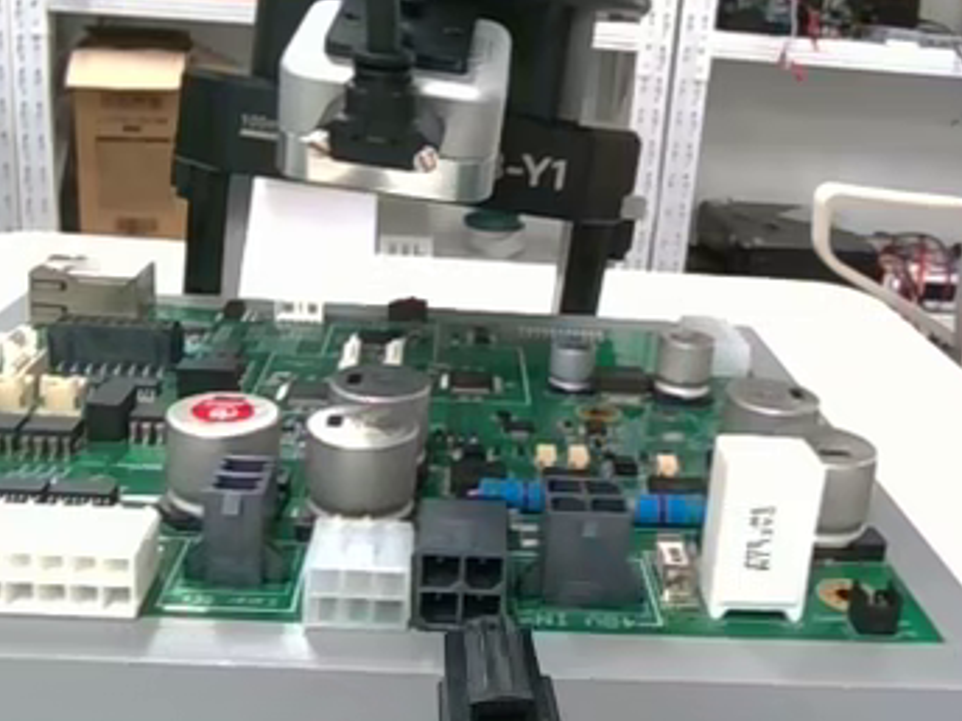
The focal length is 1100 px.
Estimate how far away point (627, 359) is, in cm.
26.9
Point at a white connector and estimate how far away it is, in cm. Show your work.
Location: (342, 574)
Endpoints: (303, 572), (409, 572)
Span in the image = 409 - 303 = 106 px
Physical span ≈ 1.5 cm
Depth = focal length × physical span / span in the image = 1100 × 1.5 / 106 = 15.6 cm
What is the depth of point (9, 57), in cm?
215.6
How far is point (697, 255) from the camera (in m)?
2.774
